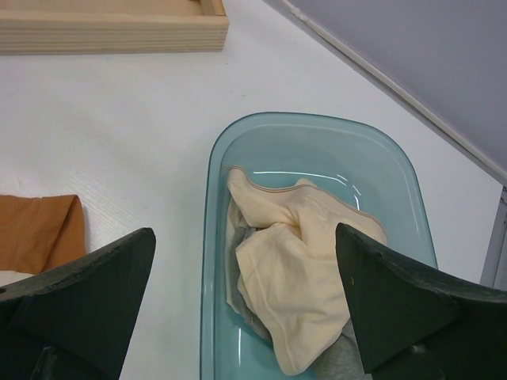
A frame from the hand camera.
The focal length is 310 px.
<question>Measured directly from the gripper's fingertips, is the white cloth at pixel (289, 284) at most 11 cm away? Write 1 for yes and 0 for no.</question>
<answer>0</answer>
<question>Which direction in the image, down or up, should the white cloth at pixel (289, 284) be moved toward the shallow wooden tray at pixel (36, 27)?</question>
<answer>Up.</answer>
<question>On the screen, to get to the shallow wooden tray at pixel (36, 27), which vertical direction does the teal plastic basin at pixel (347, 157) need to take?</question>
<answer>Up.</answer>
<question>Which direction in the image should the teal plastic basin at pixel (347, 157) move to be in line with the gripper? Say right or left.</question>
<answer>Left.</answer>
